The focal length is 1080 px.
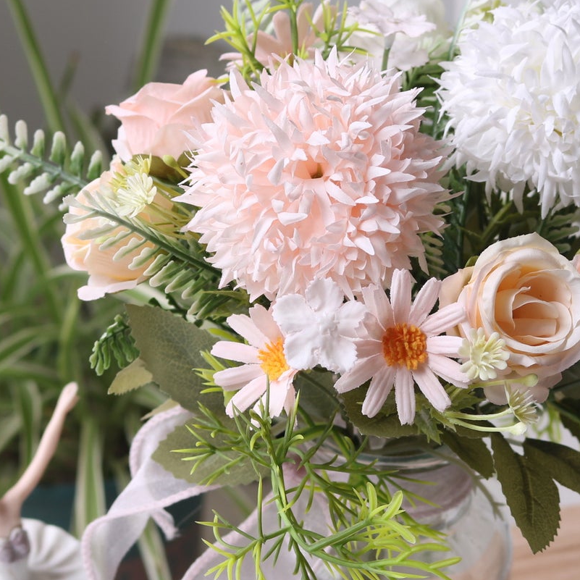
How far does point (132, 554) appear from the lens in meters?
1.31

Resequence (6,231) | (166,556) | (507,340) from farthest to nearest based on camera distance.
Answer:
1. (6,231)
2. (166,556)
3. (507,340)

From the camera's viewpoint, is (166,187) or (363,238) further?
(166,187)

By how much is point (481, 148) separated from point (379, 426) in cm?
12

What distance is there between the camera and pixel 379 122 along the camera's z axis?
41 cm

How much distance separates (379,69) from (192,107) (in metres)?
0.09

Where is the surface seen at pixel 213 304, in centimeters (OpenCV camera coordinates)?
(-3, 1, 49)

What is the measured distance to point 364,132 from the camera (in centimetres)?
41

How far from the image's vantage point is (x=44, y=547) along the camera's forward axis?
658 millimetres

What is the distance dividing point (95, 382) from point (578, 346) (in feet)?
3.64

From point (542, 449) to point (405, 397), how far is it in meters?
0.12

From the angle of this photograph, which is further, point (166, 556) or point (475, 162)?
point (166, 556)

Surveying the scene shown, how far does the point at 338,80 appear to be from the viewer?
425mm

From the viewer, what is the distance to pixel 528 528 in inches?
18.4

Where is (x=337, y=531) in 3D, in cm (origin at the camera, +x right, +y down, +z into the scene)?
(2, 11, 48)

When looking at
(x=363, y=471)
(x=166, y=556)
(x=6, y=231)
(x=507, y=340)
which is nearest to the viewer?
(x=507, y=340)

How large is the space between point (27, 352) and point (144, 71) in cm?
42

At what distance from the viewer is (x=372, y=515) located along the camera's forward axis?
431 millimetres

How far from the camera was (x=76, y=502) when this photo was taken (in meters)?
1.25

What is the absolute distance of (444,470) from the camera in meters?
0.54

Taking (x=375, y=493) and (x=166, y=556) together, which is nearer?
(x=375, y=493)

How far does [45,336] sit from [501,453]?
962 mm

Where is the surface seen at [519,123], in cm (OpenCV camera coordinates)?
(9, -7, 42)
